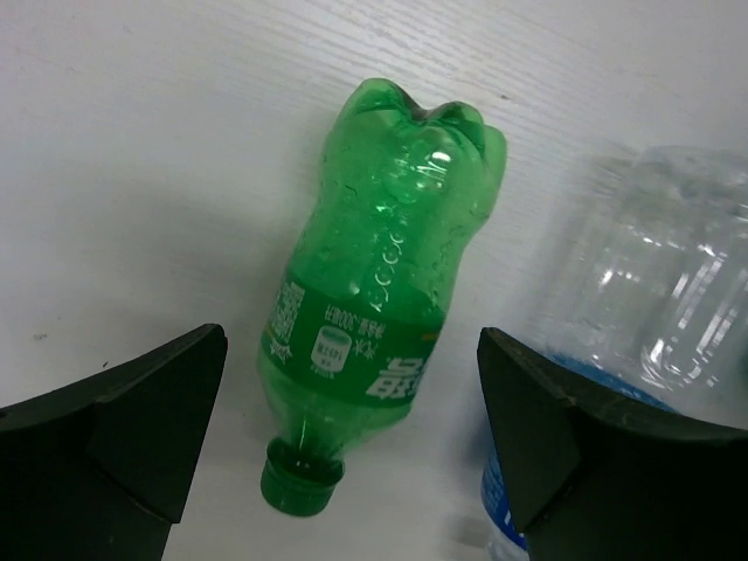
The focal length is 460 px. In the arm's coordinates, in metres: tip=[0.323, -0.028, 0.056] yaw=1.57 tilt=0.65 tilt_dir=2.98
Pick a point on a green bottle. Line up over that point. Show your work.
Green bottle: at (374, 316)
Where the gripper would land: (348, 336)
Error right in the picture: about 0.007 m
Error up in the picture: about 0.010 m
Picture right, in the arm's axes = (cos(yaw), sin(yaw)) = (cos(1.57), sin(1.57)) = (0.001, 1.000)
Picture up, in the arm's axes = (-sin(yaw), cos(yaw)) = (-1.000, 0.001)
Move = error right * picture right + error up * picture up = 0.007 * (0.001, 1.000) + 0.010 * (-1.000, 0.001) = (-0.010, 0.007) m
Goal = tip + move = (0.323, -0.028) + (-0.010, 0.007) = (0.313, -0.021) m
Length of the move = sqrt((-0.010)^2 + 0.007^2) = 0.012 m
Lined up to begin with (within 0.02 m)? 0.012 < 0.02, so yes
